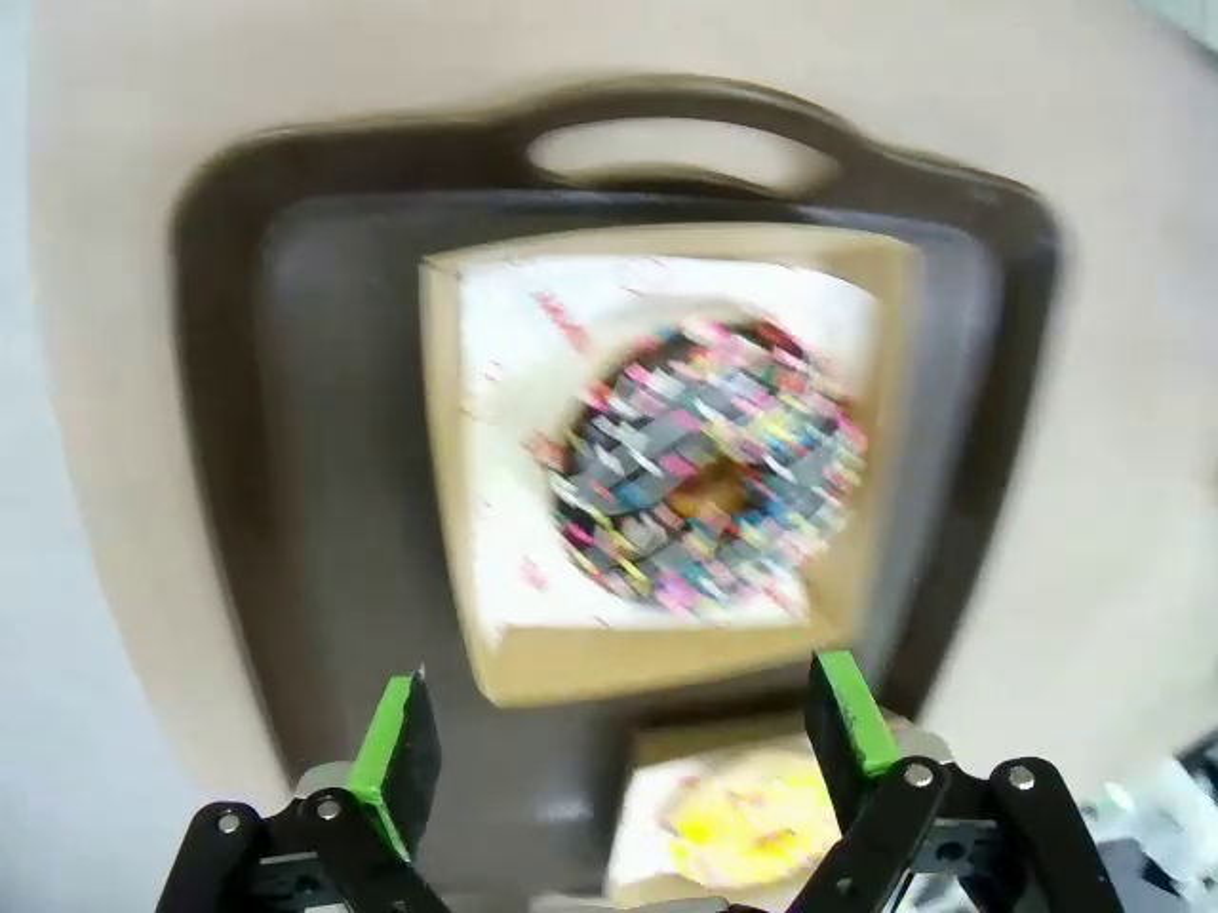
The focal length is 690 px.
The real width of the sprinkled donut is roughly eighty-eight millimetres.
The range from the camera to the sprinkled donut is one hundred eighty-five millimetres.
